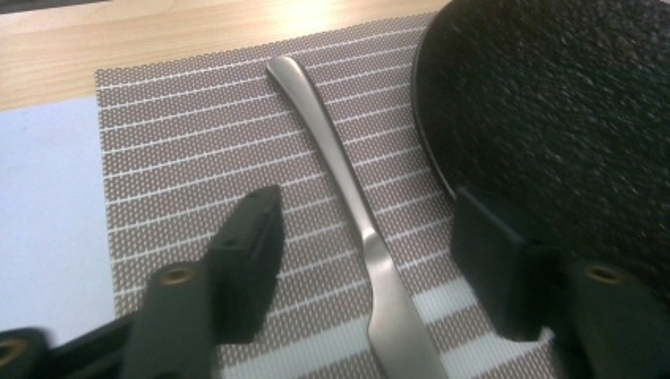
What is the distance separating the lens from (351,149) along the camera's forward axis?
163 millimetres

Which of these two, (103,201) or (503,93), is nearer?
(103,201)

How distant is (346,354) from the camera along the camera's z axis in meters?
0.12

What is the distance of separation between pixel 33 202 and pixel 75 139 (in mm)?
32

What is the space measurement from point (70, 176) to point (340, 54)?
141 mm

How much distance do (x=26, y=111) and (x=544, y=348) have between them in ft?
0.80

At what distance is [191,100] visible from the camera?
0.546 ft

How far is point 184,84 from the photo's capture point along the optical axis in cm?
17.0

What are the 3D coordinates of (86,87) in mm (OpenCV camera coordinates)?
(-127, -52, 174)

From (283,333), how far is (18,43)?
215 millimetres

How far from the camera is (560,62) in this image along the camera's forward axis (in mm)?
182

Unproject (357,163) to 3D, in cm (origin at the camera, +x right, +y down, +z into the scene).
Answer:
(1.0, -1.2, 16.0)

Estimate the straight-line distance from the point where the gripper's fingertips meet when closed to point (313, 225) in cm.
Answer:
3.6

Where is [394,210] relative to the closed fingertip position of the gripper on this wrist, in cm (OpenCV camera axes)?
(1.6, 0.2, 3.7)

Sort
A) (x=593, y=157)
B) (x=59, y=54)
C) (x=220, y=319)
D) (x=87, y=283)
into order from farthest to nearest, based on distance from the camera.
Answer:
(x=59, y=54), (x=593, y=157), (x=87, y=283), (x=220, y=319)

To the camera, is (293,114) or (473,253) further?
(293,114)

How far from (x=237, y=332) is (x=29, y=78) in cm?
19.2

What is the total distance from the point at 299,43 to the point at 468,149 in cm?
10.8

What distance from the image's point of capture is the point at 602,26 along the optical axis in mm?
193

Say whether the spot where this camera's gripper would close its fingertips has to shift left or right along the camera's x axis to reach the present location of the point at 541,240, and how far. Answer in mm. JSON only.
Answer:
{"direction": "right", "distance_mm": 33}

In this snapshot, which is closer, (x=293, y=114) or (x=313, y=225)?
(x=313, y=225)

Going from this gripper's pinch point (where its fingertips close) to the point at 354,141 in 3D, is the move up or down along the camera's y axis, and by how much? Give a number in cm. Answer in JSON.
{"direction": "up", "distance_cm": 3.1}

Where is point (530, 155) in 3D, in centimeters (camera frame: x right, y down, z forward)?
(9.0, -1.6, 15.7)

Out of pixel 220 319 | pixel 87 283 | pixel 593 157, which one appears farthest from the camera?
pixel 593 157

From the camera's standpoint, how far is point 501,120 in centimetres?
16.4

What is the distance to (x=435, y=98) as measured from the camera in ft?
0.50

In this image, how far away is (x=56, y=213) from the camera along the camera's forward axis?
136 millimetres
